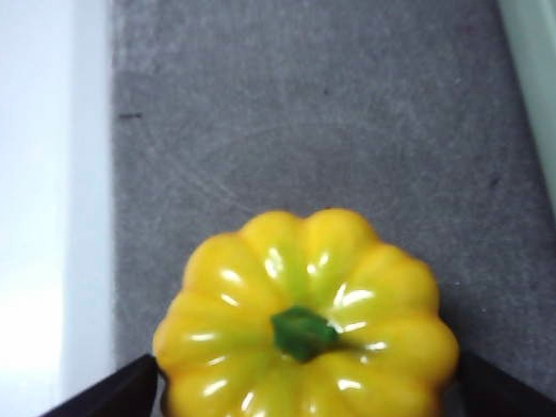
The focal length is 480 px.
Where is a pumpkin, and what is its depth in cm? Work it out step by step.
Pixel: (305, 353)
Opposite edges: (160, 366), (456, 354)
Size in pixels = √((456 - 160)² + (366 - 354)²) = 296 px
Real size ≈ 6.6 cm
Distance from the camera = focal length × real size / size in pixels = 480 × 6.6 / 296 = 10.7 cm
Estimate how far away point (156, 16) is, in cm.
20.2
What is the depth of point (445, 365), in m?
0.105
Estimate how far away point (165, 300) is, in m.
0.170
